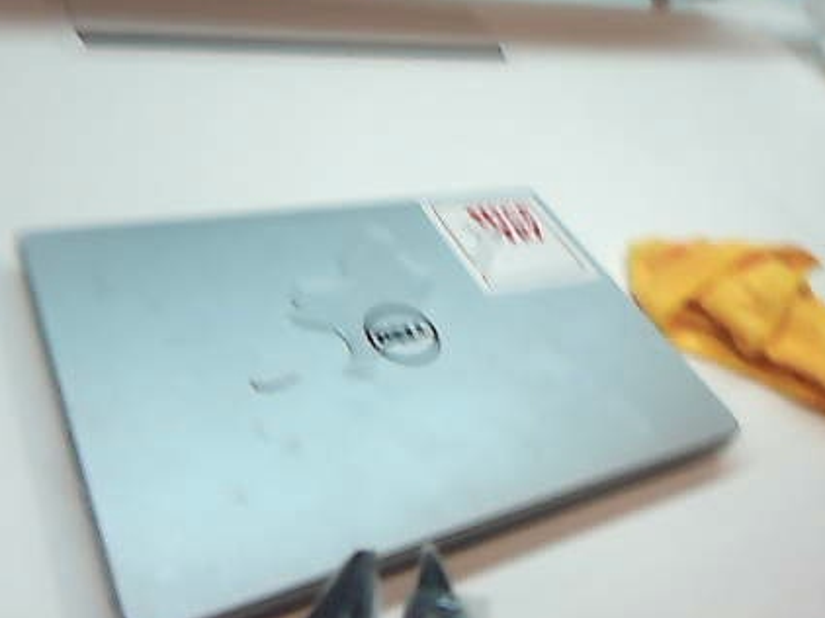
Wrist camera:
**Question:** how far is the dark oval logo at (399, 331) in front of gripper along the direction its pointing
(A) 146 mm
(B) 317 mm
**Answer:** B

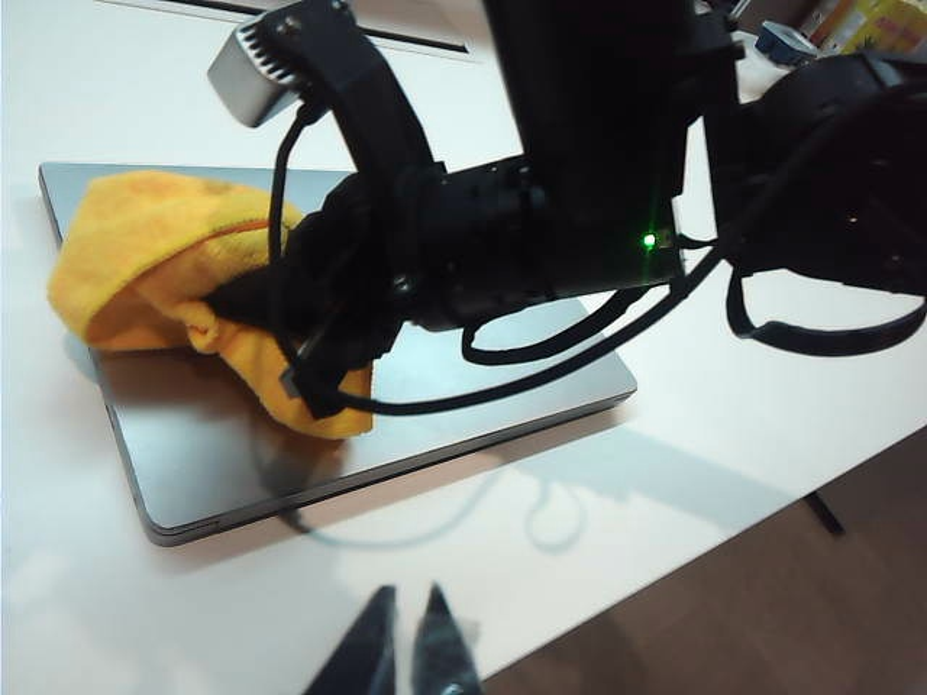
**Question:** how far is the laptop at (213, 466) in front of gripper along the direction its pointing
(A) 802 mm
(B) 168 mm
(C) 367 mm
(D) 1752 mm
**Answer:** B

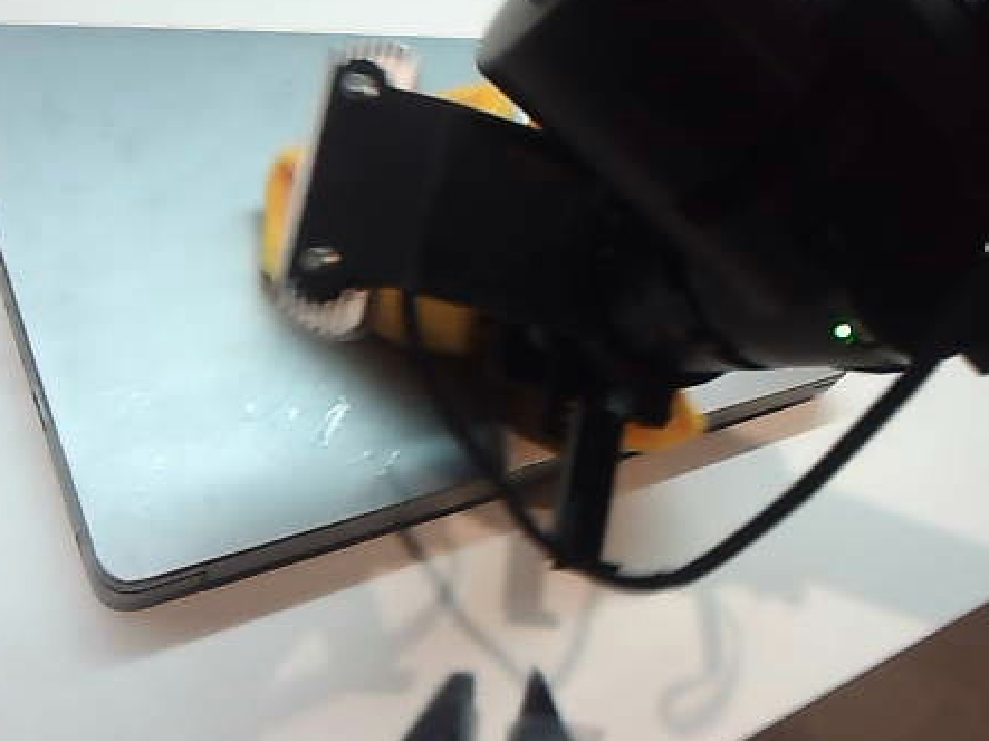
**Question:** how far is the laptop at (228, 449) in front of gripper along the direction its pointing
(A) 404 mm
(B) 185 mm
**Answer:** B

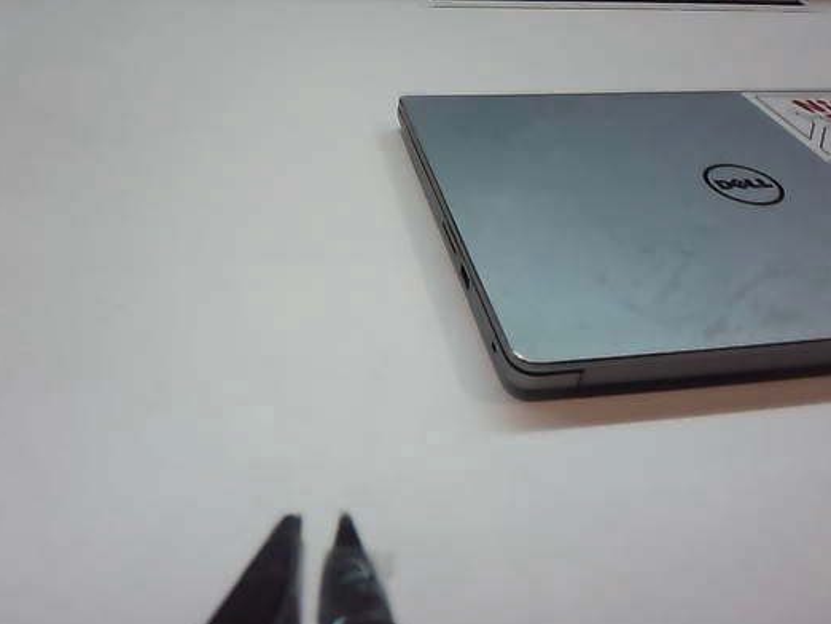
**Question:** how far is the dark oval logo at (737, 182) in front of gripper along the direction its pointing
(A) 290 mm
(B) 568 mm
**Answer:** A

